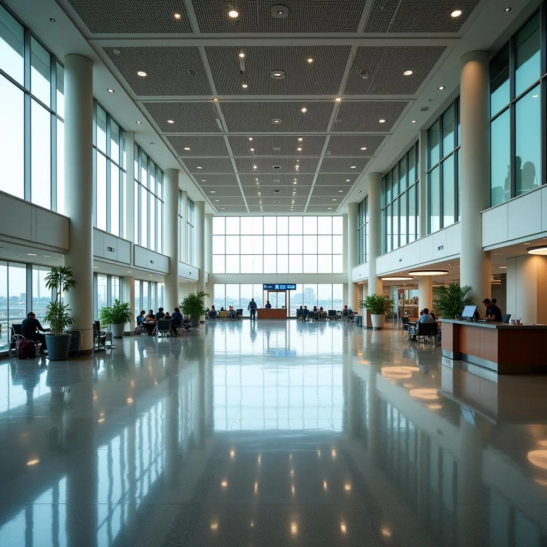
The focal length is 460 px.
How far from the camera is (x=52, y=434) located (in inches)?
203

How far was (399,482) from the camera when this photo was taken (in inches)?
148

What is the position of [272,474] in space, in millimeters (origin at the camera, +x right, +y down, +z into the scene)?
(-11, 1720, 3939)

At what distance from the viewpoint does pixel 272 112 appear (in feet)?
50.7

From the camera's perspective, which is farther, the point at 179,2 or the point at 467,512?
the point at 179,2

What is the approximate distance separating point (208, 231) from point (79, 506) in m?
34.0

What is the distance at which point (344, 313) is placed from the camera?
3331cm

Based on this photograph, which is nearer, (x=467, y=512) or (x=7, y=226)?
(x=467, y=512)

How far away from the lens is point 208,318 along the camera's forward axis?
116 ft

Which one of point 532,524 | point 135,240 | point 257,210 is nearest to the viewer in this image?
point 532,524

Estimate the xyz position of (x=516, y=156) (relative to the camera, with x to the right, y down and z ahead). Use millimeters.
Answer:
(5958, -2877, 11305)

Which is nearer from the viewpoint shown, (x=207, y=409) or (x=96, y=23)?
(x=207, y=409)

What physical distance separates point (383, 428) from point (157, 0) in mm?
9233

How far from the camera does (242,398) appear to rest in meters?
6.93

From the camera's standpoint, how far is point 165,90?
13945mm

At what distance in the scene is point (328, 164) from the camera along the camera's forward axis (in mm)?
21984

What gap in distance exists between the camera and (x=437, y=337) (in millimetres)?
16219

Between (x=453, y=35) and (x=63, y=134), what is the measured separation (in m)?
10.5

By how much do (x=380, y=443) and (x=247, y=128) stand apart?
46.8ft

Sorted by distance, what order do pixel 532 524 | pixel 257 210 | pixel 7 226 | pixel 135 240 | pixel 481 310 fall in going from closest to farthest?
pixel 532 524, pixel 7 226, pixel 481 310, pixel 135 240, pixel 257 210

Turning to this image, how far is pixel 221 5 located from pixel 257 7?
757 mm

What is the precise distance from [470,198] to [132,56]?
9.60 metres

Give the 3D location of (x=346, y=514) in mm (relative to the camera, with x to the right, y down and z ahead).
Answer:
(505, 1669, 3188)
